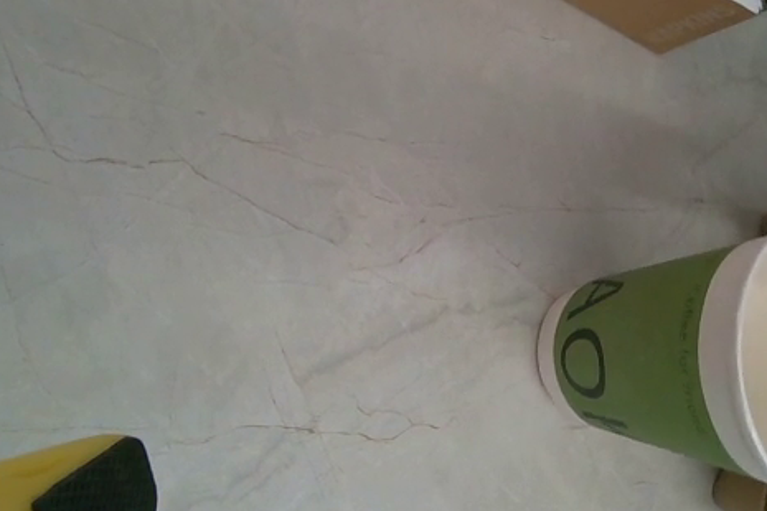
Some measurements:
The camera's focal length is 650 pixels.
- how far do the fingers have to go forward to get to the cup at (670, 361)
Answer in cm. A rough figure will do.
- about 10 cm
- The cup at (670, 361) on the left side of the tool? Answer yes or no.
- no
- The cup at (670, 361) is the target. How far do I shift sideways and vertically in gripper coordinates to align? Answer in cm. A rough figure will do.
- 7 cm to the right, then 6 cm down
